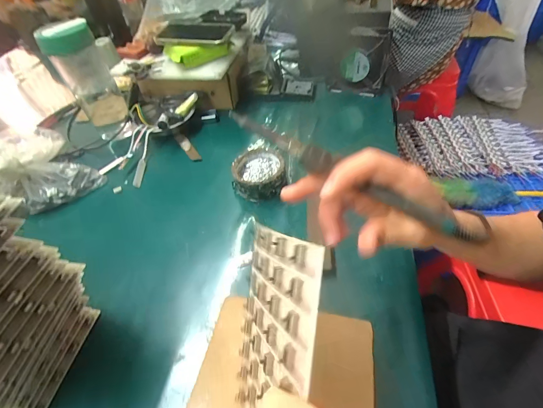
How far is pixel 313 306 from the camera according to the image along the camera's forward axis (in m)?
0.165

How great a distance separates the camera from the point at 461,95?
1.785 meters

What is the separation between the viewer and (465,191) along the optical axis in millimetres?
804

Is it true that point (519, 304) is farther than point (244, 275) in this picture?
Yes

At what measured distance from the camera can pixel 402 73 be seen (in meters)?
1.084

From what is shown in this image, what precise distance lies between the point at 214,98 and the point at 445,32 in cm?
86.5

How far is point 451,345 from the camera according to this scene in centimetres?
42.4

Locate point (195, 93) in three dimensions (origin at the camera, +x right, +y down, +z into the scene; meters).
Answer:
(-0.153, -0.221, 0.577)

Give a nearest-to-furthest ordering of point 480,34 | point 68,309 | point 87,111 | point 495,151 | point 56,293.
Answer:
1. point 56,293
2. point 68,309
3. point 87,111
4. point 495,151
5. point 480,34

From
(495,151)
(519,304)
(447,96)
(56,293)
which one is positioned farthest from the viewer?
(447,96)

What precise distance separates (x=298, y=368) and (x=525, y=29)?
215.8cm

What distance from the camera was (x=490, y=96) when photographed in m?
1.729

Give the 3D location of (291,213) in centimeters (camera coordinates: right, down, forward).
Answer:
(2.9, 1.4, 43.4)

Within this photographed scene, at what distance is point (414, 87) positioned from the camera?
45.68 inches

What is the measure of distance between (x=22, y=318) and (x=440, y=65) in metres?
1.337

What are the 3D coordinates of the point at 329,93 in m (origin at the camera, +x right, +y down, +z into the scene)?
(0.129, -0.246, 0.642)

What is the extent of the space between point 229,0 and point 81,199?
596mm

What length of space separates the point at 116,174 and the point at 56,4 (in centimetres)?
105.6

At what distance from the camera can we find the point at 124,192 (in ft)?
1.646

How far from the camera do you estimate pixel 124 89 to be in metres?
0.662

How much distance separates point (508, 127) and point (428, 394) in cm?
106.7

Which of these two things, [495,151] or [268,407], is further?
[495,151]

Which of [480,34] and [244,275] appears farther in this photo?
[480,34]
